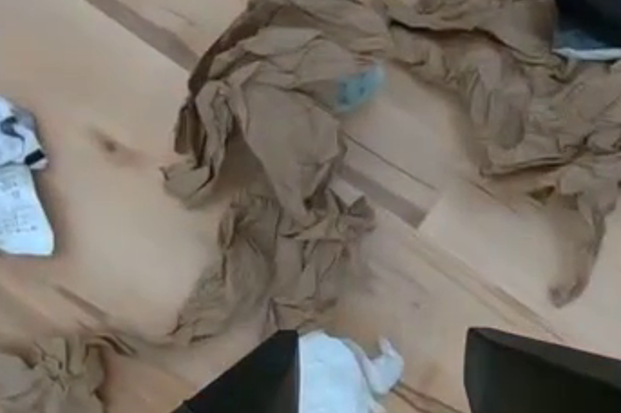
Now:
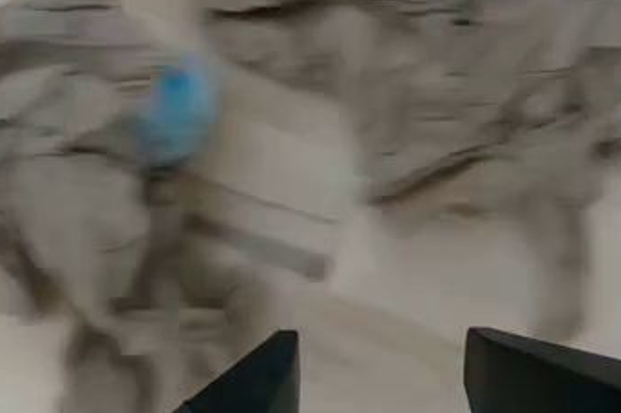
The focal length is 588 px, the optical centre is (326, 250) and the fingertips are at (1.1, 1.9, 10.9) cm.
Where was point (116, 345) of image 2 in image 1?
[273, 233]
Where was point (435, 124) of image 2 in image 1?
[536, 136]
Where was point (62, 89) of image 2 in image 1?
[311, 46]
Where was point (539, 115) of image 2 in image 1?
[602, 147]
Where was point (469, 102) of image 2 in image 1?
[556, 129]
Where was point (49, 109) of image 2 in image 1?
[292, 57]
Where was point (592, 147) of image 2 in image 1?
out of view
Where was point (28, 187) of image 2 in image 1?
[253, 105]
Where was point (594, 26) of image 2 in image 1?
out of view
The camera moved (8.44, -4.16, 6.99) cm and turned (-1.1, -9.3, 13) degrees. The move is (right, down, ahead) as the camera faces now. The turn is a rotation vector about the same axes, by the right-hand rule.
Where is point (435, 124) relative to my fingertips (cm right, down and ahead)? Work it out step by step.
Same point in image 1: (536, 136)
Lens distortion: small
Without the rotation = (536, 136) rotated by (1.1, 9.3, -13) degrees = (616, 57)
Disparity in x = 616 - 435 = 181 px
Pixels from centre = 616 - 326 = 290 px
Depth = (focal length · move right - pixels from centre · move ahead) / disparity = (588 · 8.44 - 290 · 6.99) / 181 = (4962.72 - 2027.1) / 181 = 2935.62 / 181 = 16.2 cm
Right of the camera = (x - centre x) · depth / focal length = (435 - 326) · 16.2 / 588 = 3.0 cm
Down from the camera = (y - centre y) · depth / focal length = (124 - 250) · 16.2 / 588 = -3.5 cm
Offset = (right, down, depth) - fingertips = (3.0, -3.5, 16.2) - (1.1, 1.9, 10.9) = (1.9, -5.4, 5.3) cm
Between the fingers? no
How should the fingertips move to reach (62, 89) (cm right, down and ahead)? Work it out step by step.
Same point in image 1: (311, 46)
Lens distortion: small
Without the rotation = (311, 46) rotated by (1.1, 9.3, -13) degrees = (359, 31)
Disparity in x = 359 - 62 = 297 px
Pixels from centre = 359 - 326 = 33 px
Depth = (focal length · move right - pixels from centre · move ahead) / disparity = (588 · 8.44 - 33 · 6.99) / 297 = (4962.72 - 230.67) / 297 = 4732.05 / 297 = 15.9 cm
Right of the camera = (x - centre x) · depth / focal length = (62 - 326) · 15.9 / 588 = -7.1 cm
Down from the camera = (y - centre y) · depth / focal length = (89 - 250) · 15.9 / 588 = -4.4 cm
Offset = (right, down, depth) - fingertips = (-7.1, -4.4, 15.9) - (1.1, 1.9, 10.9) = (-8.2, -6.3, 5.0) cm
Between the fingers? no
